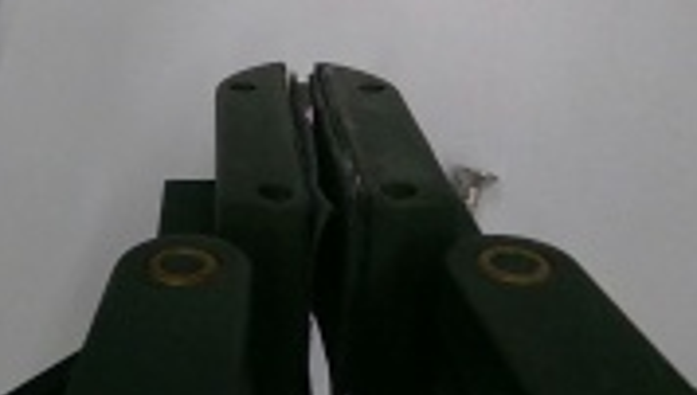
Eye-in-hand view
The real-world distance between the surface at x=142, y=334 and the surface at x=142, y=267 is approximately 1 cm.
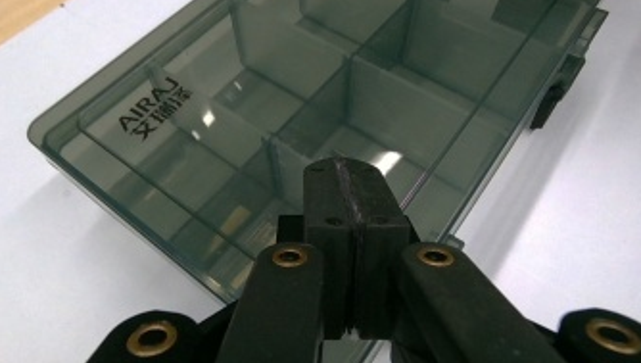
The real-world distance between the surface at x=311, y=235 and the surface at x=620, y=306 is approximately 14 cm.
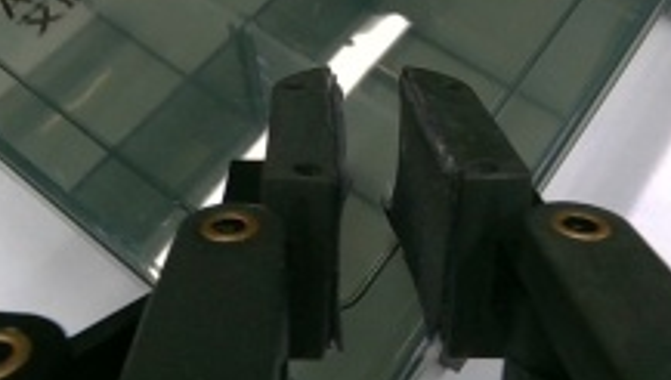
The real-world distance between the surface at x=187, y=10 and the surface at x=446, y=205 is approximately 9 cm.
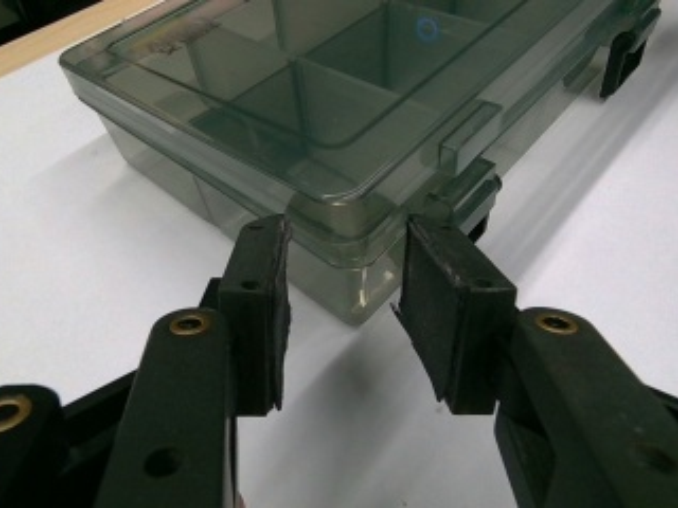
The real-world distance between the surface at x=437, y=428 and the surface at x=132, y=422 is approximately 8 cm.
